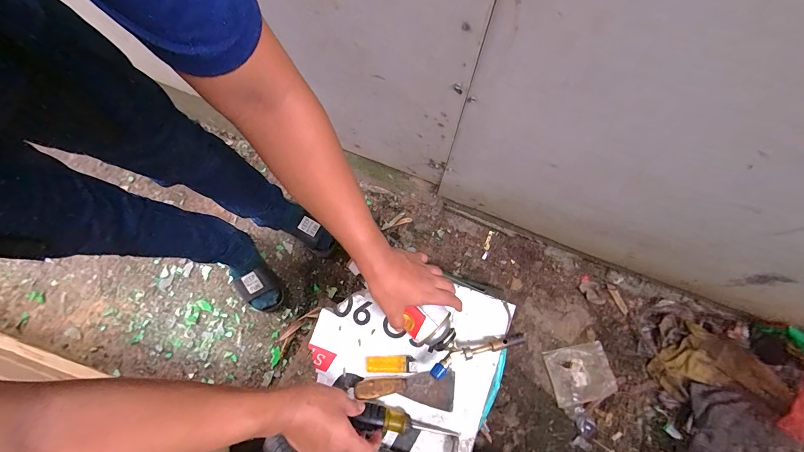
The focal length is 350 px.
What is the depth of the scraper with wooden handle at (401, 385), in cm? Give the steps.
Opposite edges: (353, 387), (454, 391)
True size: about 15.3 cm
Size in the image = sqrt((454 - 353)^2 + (391 - 387)^2) = 101 px
Depth = focal length * true size / size in the image = 350 * 15.3 / 101 = 53.0 cm
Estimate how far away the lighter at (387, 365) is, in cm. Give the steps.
Opposite edges: (365, 365), (416, 363)
True size: about 7.9 cm
Size in the image = sqrt((416 - 365)^2 + (365 - 363)^2) = 51 px
Depth = focal length * true size / size in the image = 350 * 7.9 / 51 = 54.2 cm
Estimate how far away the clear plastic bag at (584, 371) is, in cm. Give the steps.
Opposite edges: (550, 382), (611, 367)
True size: about 16.6 cm
Size in the image = sqrt((611 - 550)^2 + (382 - 367)^2) = 63 px
Depth = focal length * true size / size in the image = 350 * 16.6 / 63 = 92.2 cm
